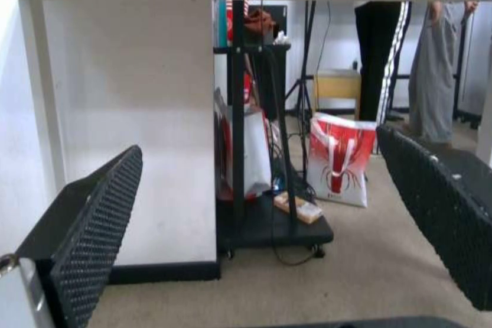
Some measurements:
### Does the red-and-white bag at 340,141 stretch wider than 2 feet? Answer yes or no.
No.

